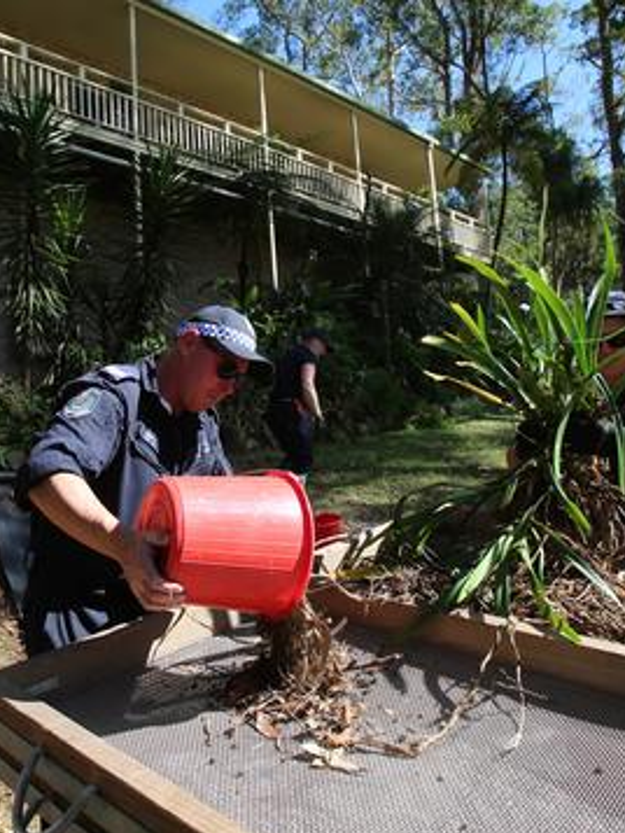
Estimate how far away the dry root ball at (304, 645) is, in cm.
160.8
